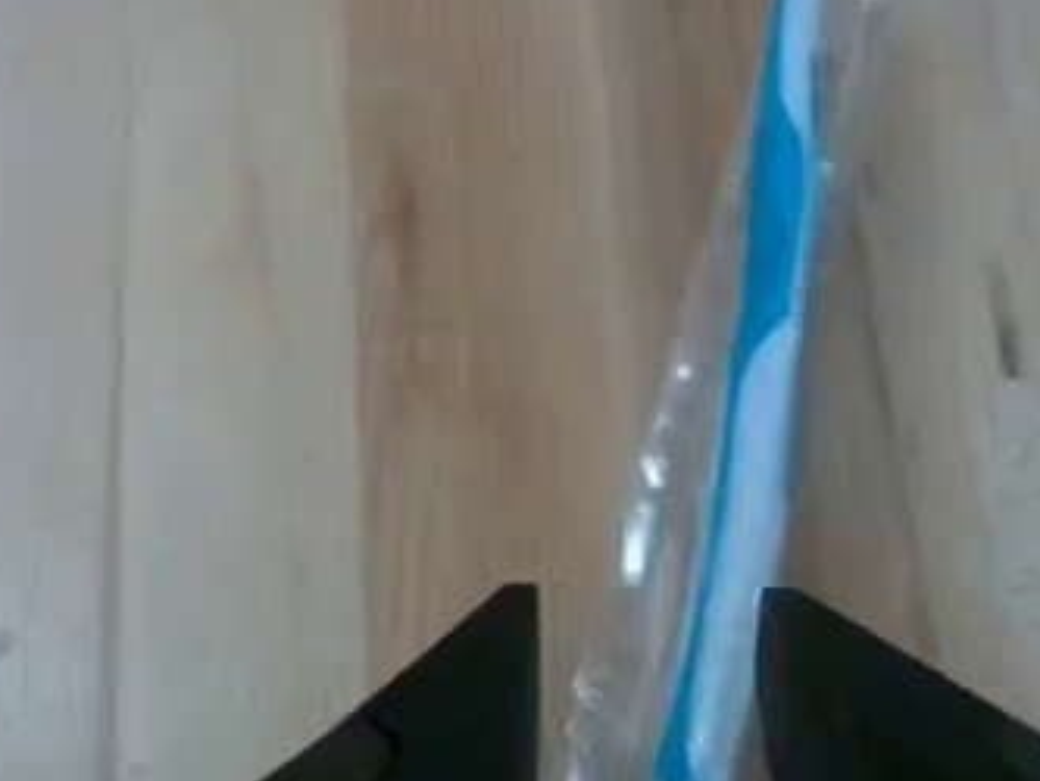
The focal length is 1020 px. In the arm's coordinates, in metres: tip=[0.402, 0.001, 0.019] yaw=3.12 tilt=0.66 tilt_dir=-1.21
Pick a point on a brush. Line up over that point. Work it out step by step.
Brush: at (735, 510)
Going straight down, the gripper lands at: (687, 637)
Gap right in the image ≈ 0.008 m
Gap up in the image ≈ 0.015 m
Image right, in the arm's axes = (cos(yaw), sin(yaw)) = (cos(3.12), sin(3.12)) = (-1.000, 0.022)
Image up, in the arm's axes = (-sin(yaw), cos(yaw)) = (-0.022, -1.000)
Move = gap right * image right + gap up * image up = 0.008 * (-1.000, 0.022) + 0.015 * (-0.022, -1.000) = (-0.008, -0.015) m
Target = tip + move = (0.402, 0.001) + (-0.008, -0.015) = (0.394, -0.014) m
Distance to move = sqrt((-0.008)^2 + (-0.015)^2) = 0.017 m
Lined up to begin with (within 0.02 m)? 0.017 < 0.02, so yes
